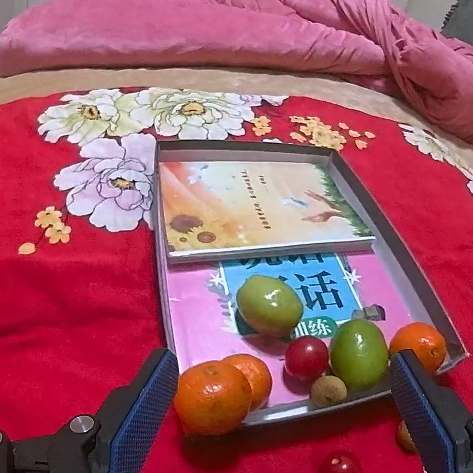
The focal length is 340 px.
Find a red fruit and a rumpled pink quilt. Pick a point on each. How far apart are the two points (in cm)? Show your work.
Red fruit: pixel (307, 357), depth ~ 22.3 cm
Rumpled pink quilt: pixel (237, 31), depth ~ 60.9 cm
Gap in the image plane ~ 56.7 cm
Depth gap = 60.9 - 22.3 = 38.6 cm
Distance = sqrt(gap in the image plane**2 + depth gap**2) = sqrt(56.7**2 + 38.6**2) = 68.6 cm
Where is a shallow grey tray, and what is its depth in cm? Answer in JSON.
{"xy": [411, 265], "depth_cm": 31.8}
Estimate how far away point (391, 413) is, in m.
0.238
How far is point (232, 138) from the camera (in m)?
0.424
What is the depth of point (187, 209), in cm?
31.2
